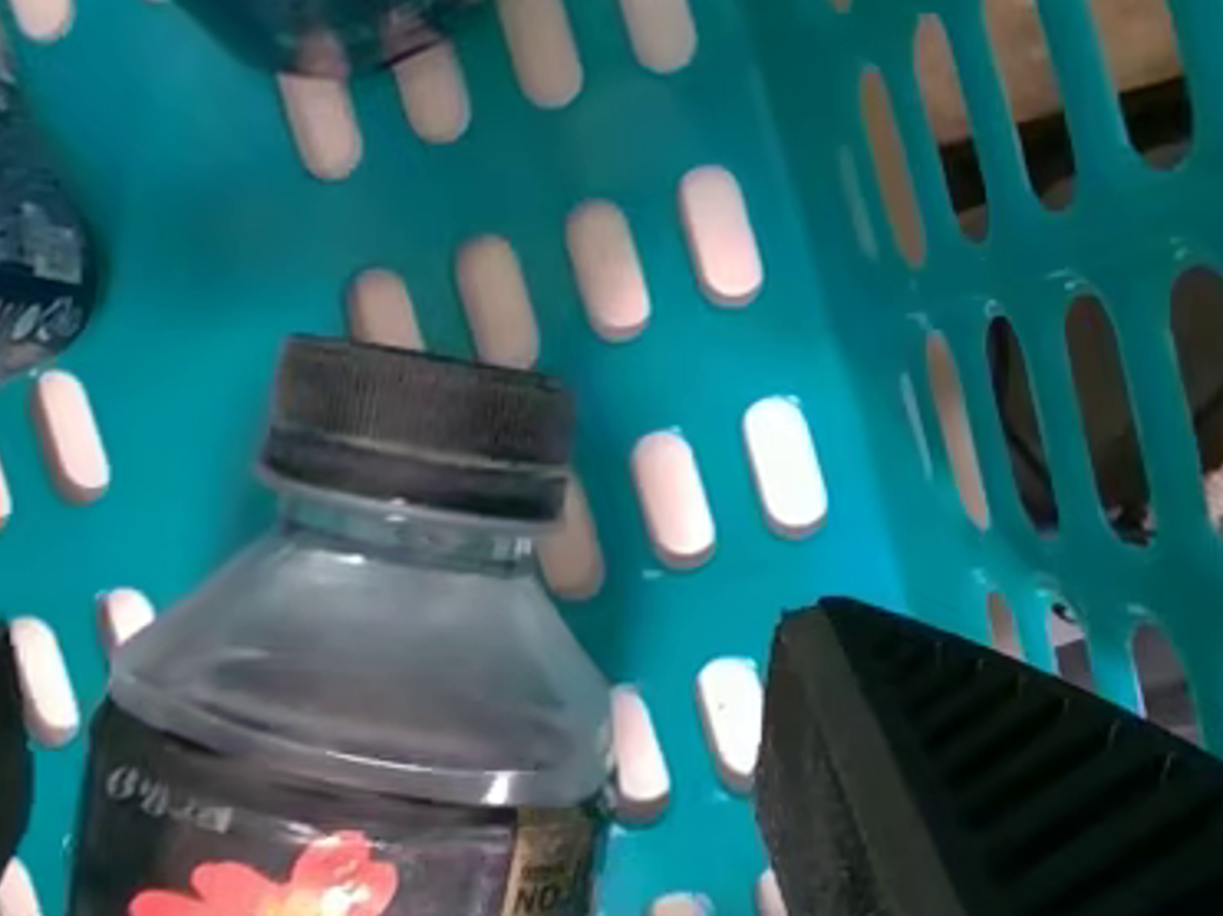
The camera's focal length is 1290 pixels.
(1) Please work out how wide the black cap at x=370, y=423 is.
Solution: 2 centimeters
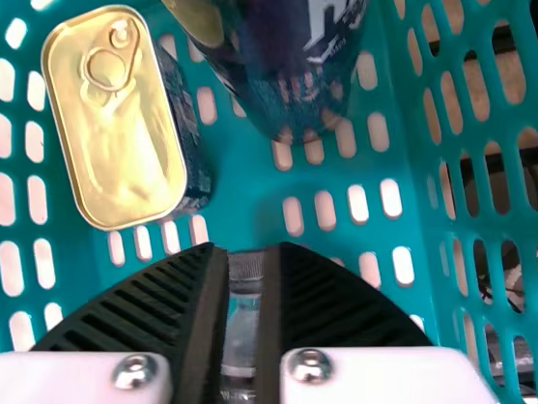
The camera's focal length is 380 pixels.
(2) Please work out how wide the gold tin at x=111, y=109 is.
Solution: 5 centimeters
